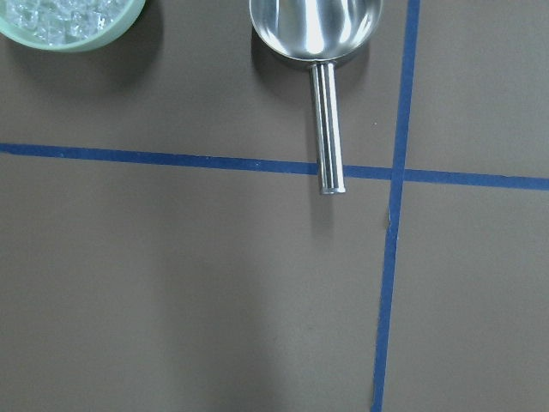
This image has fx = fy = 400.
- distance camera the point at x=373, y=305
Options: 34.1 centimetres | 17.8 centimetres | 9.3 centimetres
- 34.1 centimetres
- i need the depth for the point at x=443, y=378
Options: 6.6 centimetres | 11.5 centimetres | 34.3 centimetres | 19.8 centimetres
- 34.3 centimetres
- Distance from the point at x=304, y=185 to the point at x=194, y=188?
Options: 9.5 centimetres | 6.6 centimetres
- 9.5 centimetres
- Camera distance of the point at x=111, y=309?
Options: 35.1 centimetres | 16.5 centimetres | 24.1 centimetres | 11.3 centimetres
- 35.1 centimetres
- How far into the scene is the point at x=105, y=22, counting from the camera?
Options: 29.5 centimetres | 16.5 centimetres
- 29.5 centimetres
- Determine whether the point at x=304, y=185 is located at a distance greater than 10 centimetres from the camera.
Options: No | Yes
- Yes
